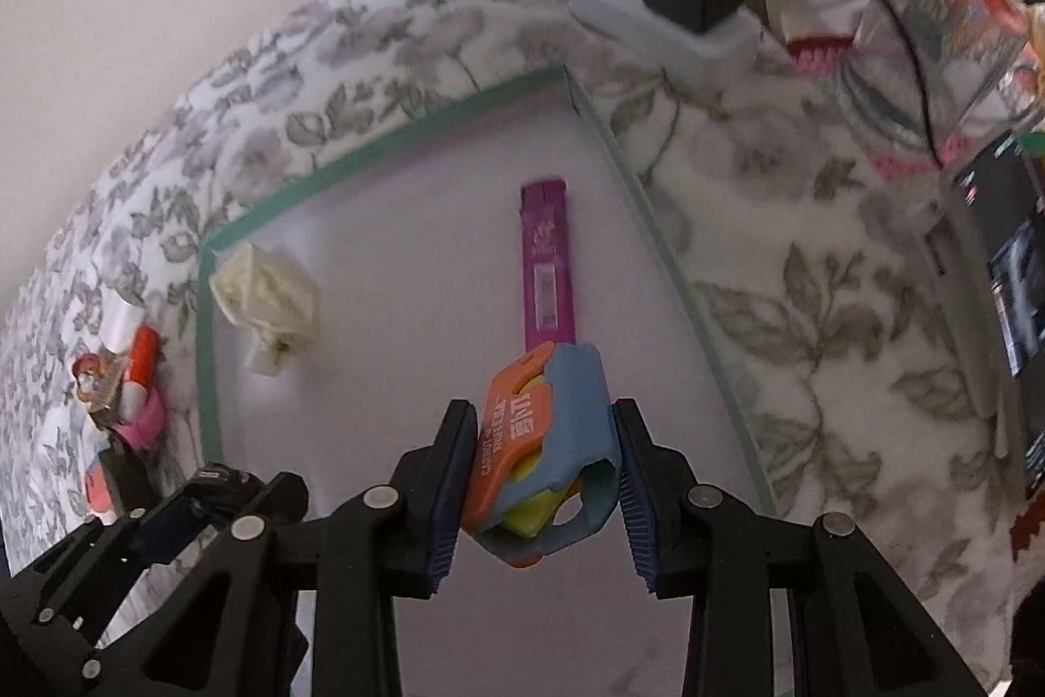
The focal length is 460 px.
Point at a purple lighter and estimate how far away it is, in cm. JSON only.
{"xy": [543, 200], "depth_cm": 18.9}
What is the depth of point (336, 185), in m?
0.22
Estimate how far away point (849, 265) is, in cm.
16.3
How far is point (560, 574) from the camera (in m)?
0.15
